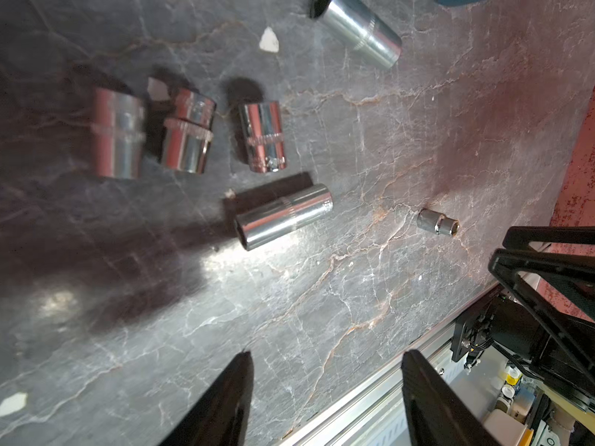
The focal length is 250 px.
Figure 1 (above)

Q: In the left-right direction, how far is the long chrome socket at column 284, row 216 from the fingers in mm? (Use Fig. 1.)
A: left: 20 mm
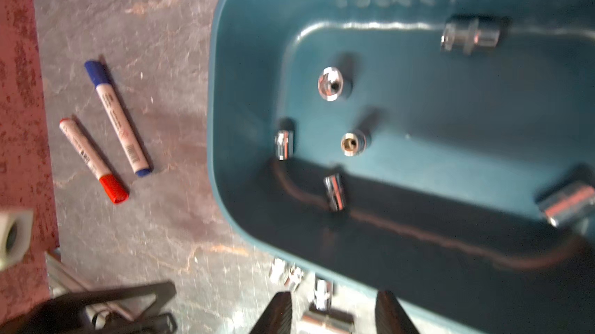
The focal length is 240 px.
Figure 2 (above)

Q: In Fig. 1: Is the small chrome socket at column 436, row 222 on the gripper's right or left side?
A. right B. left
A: A
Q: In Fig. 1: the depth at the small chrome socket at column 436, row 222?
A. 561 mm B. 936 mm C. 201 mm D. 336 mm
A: C
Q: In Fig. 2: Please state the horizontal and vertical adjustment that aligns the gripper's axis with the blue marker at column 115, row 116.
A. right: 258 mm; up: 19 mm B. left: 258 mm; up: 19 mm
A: B
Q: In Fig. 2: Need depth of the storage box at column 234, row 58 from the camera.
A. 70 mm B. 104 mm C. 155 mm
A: C
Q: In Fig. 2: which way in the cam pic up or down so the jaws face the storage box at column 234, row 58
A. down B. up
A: B
